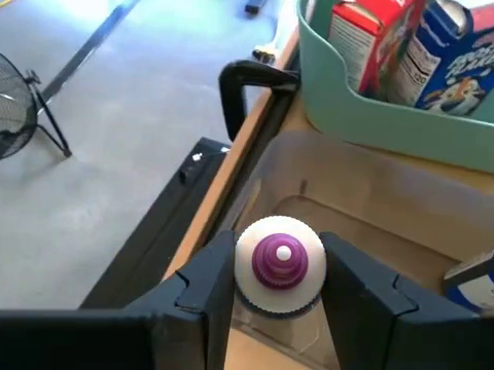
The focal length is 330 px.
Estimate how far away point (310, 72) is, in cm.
27.9
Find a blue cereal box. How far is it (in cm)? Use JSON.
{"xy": [474, 34], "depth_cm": 21.0}
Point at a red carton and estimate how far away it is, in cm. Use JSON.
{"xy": [375, 24], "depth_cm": 22.4}
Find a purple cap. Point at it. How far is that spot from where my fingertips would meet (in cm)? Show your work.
Where the fingertips would meet: at (274, 246), depth ≈ 11.0 cm
Purple cap: at (280, 271), depth ≈ 9.0 cm
Ahead = object depth − fingertip depth = 9.0 − 11.0 = -2.0 cm
Right of the fingertips ≈ 0.0 cm
Down from the fingertips ≈ 0.4 cm
Distance = √(ahead² + right² + down²) = √((-2.0)² + 0.0² + 0.4²) = 2.0 cm
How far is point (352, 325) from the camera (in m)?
0.07
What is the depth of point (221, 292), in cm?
7.6
